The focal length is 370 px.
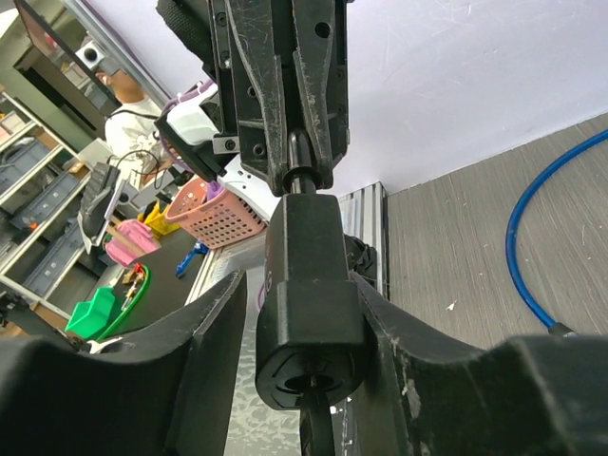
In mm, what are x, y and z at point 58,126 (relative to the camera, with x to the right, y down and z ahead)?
(-2708, -1189, 4159)

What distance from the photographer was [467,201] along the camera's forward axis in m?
0.686

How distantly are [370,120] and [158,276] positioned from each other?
915 mm

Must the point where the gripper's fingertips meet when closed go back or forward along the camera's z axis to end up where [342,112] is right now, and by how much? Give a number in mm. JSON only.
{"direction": "forward", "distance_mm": 56}

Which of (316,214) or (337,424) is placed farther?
(337,424)

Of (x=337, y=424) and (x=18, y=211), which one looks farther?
(x=18, y=211)

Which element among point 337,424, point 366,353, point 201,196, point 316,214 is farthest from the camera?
point 201,196

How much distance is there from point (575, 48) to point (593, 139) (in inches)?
6.27

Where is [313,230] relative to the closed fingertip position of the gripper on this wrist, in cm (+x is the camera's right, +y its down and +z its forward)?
(0.6, -1.8, -4.5)

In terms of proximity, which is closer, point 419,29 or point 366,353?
point 366,353

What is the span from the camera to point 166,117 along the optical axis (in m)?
0.515

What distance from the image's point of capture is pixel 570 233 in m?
0.531

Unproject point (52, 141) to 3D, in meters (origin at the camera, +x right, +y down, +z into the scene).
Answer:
(-2.549, -0.946, 3.824)

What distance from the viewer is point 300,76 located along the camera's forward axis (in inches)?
6.14

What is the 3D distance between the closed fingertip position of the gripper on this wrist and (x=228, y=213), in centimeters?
87.2

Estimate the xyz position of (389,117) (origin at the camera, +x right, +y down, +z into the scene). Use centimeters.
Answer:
(18.8, -23.7, 76.6)

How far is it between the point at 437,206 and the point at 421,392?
72.0cm

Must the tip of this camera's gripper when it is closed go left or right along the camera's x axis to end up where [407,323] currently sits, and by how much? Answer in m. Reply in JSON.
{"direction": "right", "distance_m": 0.028}

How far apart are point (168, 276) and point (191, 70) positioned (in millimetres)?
726

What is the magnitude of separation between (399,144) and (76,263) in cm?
377.9

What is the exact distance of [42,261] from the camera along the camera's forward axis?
10.914ft

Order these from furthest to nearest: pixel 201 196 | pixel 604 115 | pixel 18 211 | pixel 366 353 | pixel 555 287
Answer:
pixel 18 211 → pixel 201 196 → pixel 604 115 → pixel 555 287 → pixel 366 353

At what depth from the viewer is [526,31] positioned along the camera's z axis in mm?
618

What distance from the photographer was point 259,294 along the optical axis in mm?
863

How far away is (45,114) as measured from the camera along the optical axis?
4114mm

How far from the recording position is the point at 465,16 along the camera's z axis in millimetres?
617

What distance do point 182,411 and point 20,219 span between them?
4.144 meters
